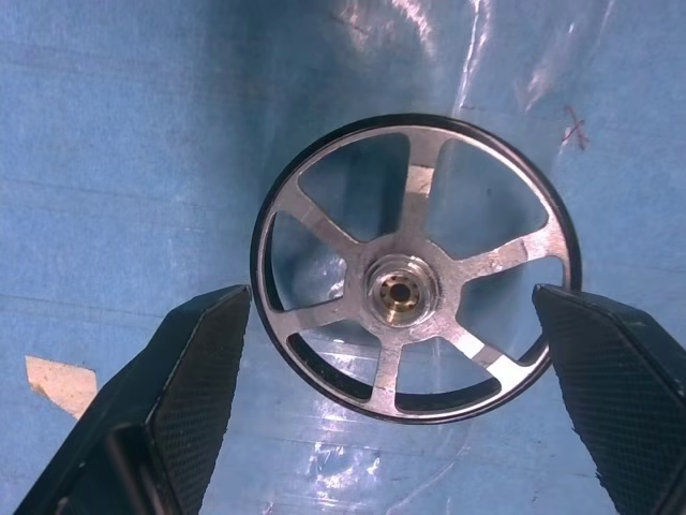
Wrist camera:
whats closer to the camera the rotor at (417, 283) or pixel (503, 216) rotor at (417, 283)
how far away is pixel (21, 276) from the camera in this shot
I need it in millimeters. 145
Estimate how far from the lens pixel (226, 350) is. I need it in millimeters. 89
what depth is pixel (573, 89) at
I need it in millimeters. 115
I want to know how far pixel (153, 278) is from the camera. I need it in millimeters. 142
